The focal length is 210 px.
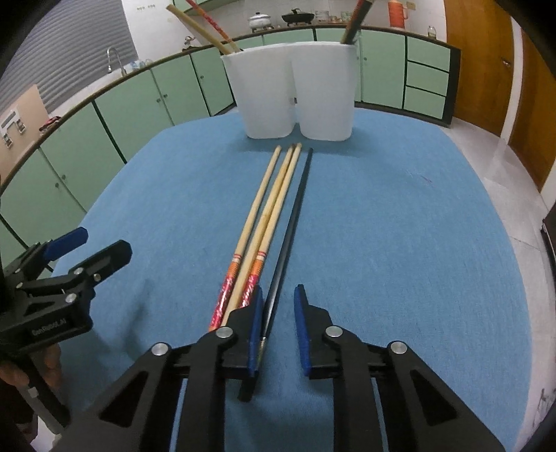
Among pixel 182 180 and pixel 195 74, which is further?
pixel 195 74

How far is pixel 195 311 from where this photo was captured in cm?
13.0

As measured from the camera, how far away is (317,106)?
202 mm

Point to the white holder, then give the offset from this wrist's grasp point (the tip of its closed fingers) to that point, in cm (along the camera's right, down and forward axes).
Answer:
[295, 90], offset (1.9, -20.1, 7.0)

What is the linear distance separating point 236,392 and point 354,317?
0.266 ft

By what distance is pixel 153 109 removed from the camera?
112.9 centimetres

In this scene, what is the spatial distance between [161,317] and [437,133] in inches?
16.21

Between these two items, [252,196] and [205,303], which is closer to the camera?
[205,303]

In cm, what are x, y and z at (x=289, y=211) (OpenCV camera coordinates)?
(0.9, -2.0, 17.2)

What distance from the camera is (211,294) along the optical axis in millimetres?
137

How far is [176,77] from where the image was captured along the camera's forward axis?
1.17 m

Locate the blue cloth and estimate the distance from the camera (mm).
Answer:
(400, 216), 152 mm

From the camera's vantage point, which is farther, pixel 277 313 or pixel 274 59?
pixel 274 59

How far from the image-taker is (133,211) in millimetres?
217

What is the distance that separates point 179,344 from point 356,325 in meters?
0.11

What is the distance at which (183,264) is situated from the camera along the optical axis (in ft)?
0.51

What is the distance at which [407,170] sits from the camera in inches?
7.27

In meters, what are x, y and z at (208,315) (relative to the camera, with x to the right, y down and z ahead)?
(-0.045, 0.051, 0.127)

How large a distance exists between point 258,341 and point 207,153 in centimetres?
25.4
